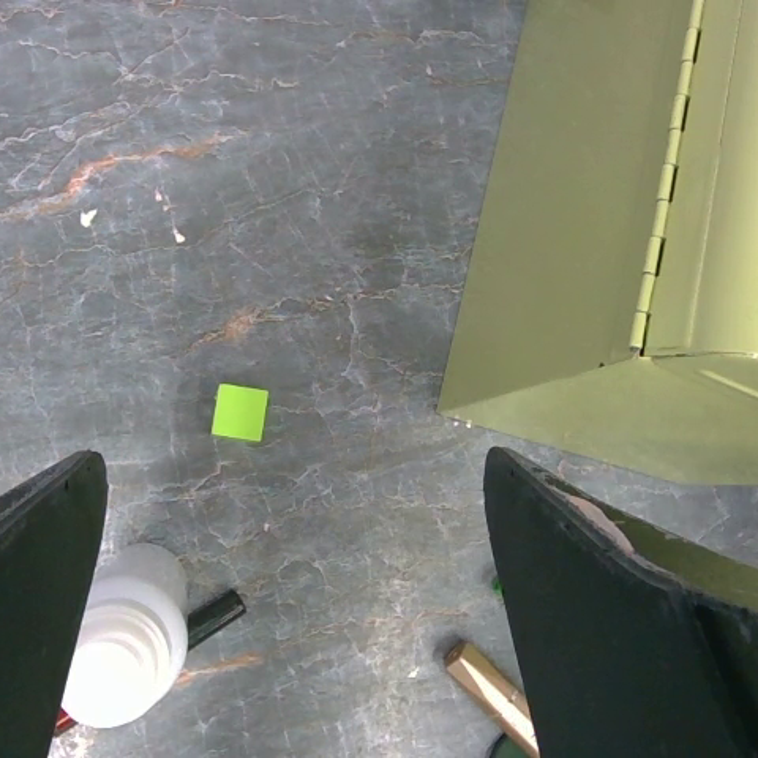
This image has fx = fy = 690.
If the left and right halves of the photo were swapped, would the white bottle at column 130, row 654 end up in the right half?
Yes
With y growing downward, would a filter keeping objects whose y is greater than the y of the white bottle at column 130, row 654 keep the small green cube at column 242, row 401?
No
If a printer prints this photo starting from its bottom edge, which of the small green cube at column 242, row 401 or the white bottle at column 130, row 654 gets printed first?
The white bottle
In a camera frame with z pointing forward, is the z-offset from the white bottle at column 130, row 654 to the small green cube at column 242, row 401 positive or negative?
Positive
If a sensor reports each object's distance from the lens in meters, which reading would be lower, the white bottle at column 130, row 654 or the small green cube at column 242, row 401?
The white bottle
